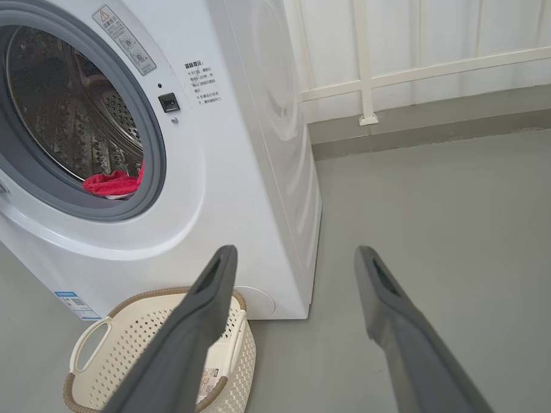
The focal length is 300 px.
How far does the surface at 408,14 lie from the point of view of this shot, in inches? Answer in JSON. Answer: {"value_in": 36.7}
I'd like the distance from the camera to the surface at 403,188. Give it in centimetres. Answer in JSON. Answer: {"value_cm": 83.5}
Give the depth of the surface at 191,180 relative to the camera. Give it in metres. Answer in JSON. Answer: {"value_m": 0.432}
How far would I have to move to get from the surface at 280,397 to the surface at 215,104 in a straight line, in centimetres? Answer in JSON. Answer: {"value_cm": 45.4}
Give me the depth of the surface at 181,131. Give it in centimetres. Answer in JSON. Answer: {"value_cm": 39.0}
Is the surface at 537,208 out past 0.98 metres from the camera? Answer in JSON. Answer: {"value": false}
